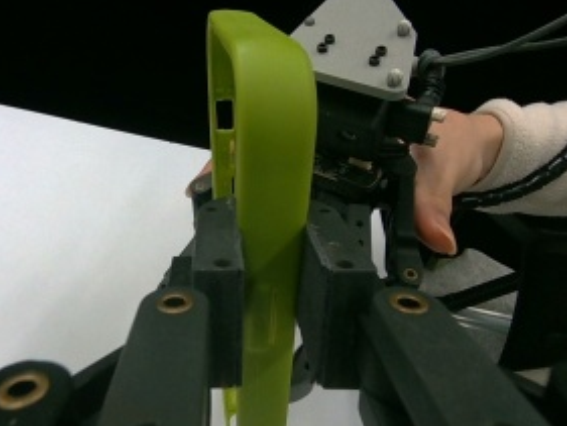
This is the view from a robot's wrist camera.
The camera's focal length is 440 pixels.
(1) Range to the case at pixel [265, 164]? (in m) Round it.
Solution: 0.08m, roughly.
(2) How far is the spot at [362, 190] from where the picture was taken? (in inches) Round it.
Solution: About 8in from the camera.
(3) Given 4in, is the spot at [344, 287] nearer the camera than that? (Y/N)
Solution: Y
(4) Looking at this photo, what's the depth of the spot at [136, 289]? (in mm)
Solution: It's about 316mm away.
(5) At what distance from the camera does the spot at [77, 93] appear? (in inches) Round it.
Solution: Maybe 44in.
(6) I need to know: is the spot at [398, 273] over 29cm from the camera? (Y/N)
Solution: N
